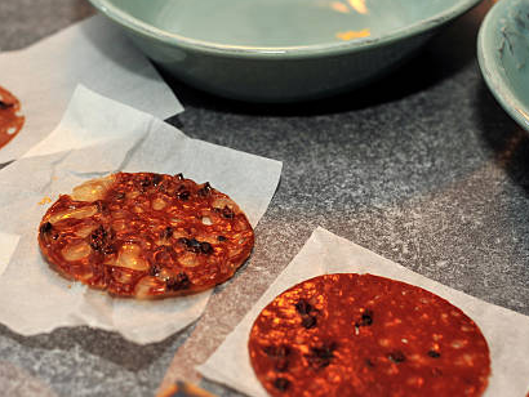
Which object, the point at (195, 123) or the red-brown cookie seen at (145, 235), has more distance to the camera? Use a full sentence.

Of the pair the point at (195, 123) and the red-brown cookie seen at (145, 235), the one farther out is the point at (195, 123).

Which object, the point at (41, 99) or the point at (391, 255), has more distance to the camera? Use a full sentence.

Of the pair the point at (41, 99) and the point at (391, 255), the one farther out is the point at (41, 99).

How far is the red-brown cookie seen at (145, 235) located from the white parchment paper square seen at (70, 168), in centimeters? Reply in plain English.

Straight-line distance, the red-brown cookie seen at (145, 235) to the white parchment paper square seen at (70, 168): 6.0 cm.

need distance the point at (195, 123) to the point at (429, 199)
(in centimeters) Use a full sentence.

Going straight from the point at (195, 123) to the point at (429, 199) covers 11.3 cm.

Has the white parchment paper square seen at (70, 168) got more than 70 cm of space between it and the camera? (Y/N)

N

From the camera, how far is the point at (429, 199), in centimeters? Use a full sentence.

The estimated depth of the point at (429, 199) from the camera is 48.9 cm.

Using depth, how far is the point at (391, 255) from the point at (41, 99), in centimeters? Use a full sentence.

Measured point to point, the point at (391, 255) and the point at (41, 99) are 18.3 cm apart.

